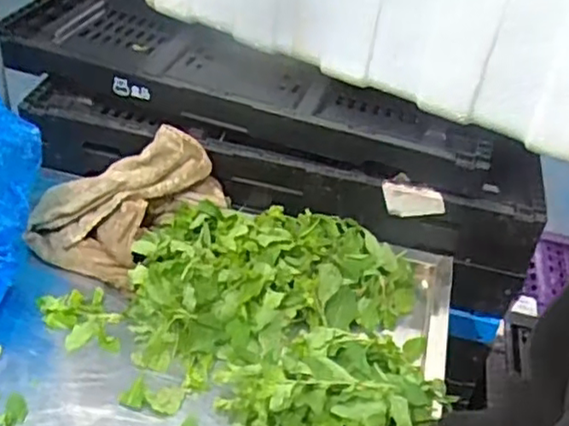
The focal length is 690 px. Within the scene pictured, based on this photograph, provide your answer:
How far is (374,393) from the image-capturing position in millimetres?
556

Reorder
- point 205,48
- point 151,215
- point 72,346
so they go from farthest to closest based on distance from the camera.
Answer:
point 205,48, point 151,215, point 72,346

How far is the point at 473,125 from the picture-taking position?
0.728 meters

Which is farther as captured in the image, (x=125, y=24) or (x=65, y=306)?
(x=125, y=24)

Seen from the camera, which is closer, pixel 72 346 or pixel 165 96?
pixel 72 346

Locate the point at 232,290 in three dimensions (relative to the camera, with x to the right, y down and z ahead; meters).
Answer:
(-0.050, 0.075, 0.656)

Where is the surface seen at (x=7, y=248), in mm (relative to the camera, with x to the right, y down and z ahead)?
(-244, 31, 601)

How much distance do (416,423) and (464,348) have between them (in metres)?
0.315

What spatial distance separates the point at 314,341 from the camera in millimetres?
582

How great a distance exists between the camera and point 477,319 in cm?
81.6

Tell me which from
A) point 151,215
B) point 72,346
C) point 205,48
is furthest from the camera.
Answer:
point 205,48

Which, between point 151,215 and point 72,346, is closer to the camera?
point 72,346

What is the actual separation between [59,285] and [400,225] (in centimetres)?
37.1

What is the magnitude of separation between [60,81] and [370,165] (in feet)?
1.241

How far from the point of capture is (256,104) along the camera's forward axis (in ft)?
2.420

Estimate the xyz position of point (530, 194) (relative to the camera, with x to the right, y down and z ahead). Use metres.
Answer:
(0.265, -0.020, 0.741)

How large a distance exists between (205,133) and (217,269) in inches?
7.16

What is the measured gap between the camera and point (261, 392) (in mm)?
563

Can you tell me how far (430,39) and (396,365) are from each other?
39.6cm

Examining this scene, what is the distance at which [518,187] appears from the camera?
0.738m

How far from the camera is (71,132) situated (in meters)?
0.767

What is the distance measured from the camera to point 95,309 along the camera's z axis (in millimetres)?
669

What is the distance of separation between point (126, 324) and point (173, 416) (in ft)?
0.358
